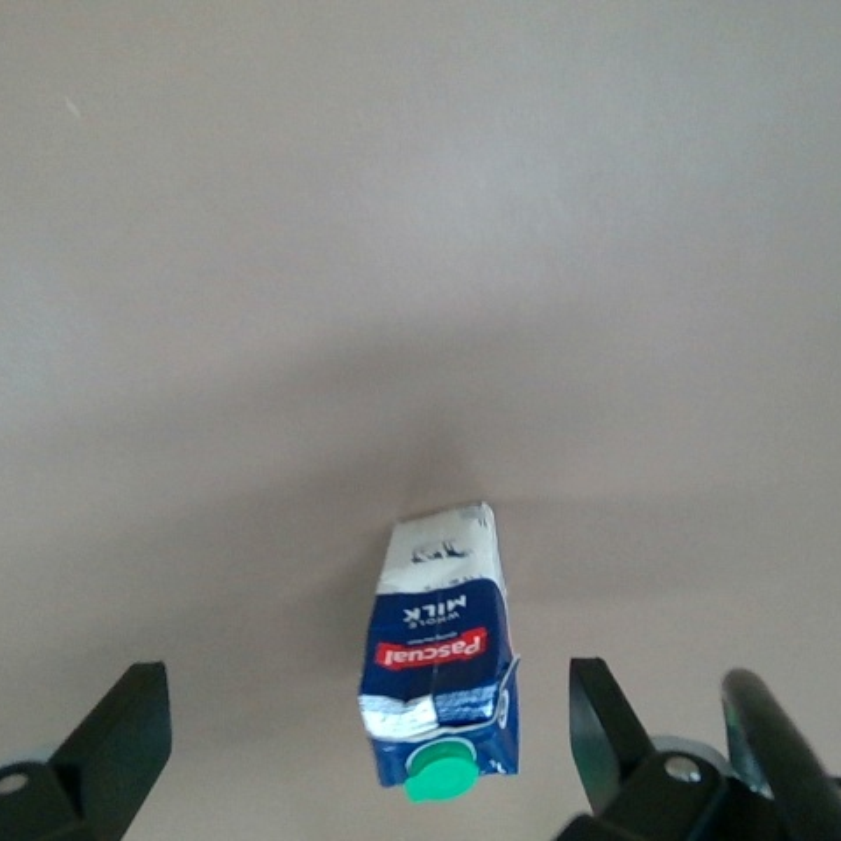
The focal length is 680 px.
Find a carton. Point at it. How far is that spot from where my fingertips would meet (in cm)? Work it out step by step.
Where the fingertips would meet: pixel (369, 670), depth: about 16.4 cm
Carton: pixel (442, 677), depth: about 27.4 cm
Forward = object depth - fingertip depth = 27.4 - 16.4 = 11.0 cm
Right of the fingertips: about 2.2 cm
Down from the fingertips: about 4.3 cm
Total distance = sqrt(forward^2 + right^2 + down^2) = sqrt(11.0^2 + 2.2^2 + 4.3^2) = 12.0 cm
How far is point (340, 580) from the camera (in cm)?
51.8
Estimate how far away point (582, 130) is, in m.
0.437
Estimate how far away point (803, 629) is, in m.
0.511
